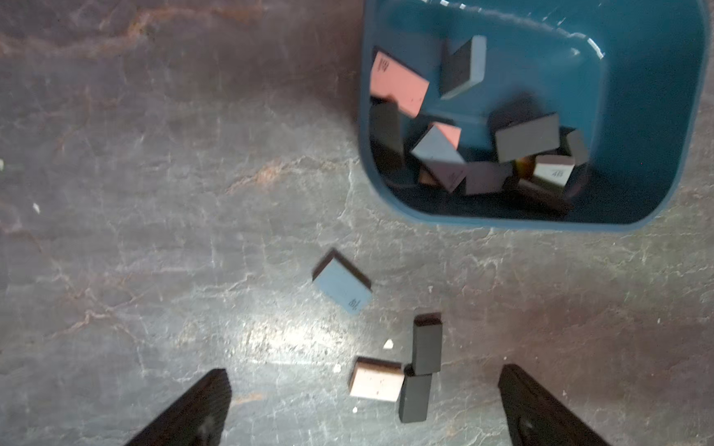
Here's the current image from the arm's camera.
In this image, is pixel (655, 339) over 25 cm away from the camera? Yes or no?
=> Yes.
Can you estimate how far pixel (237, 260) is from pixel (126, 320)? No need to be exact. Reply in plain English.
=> Pixel (126, 320) and pixel (237, 260) sit about 9 cm from each other.
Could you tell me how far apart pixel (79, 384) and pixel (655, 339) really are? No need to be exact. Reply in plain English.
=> From pixel (79, 384) to pixel (655, 339) it is 56 cm.
